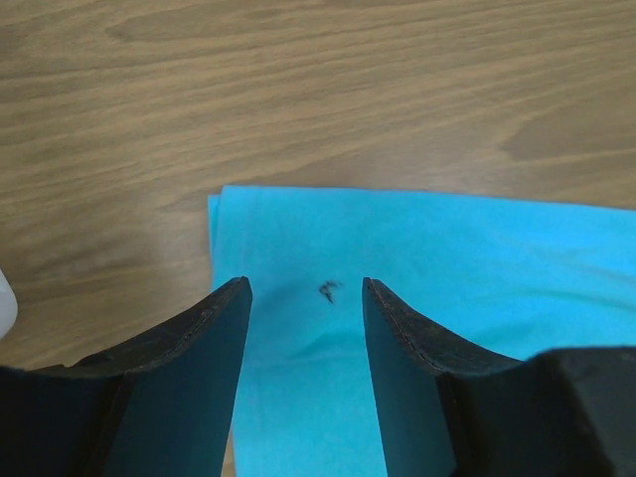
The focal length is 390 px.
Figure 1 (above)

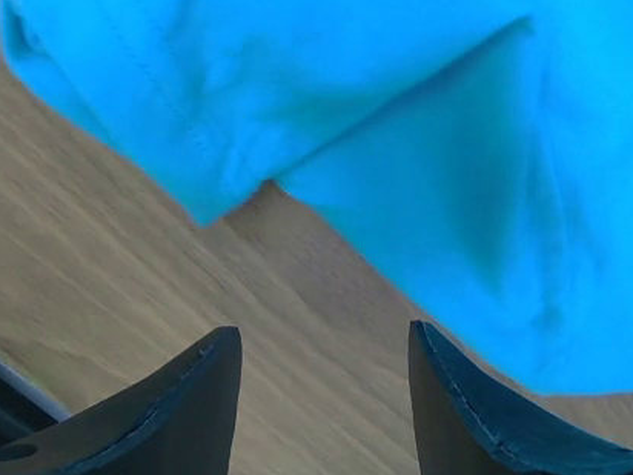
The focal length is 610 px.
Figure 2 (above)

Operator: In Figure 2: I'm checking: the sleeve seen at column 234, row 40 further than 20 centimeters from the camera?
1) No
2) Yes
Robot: 1) No
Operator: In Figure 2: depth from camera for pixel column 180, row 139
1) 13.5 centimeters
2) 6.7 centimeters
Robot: 1) 13.5 centimeters
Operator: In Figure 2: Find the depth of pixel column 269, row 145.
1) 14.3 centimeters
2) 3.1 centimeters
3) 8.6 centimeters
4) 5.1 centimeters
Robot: 1) 14.3 centimeters
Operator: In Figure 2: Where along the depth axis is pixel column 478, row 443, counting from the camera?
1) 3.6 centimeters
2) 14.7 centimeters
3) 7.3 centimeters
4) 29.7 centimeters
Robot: 3) 7.3 centimeters
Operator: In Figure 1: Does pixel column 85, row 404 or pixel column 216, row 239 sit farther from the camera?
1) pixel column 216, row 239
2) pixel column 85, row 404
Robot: 1) pixel column 216, row 239
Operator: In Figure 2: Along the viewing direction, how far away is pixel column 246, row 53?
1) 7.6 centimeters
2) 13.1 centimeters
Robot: 2) 13.1 centimeters
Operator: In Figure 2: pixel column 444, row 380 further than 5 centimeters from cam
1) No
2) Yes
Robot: 2) Yes
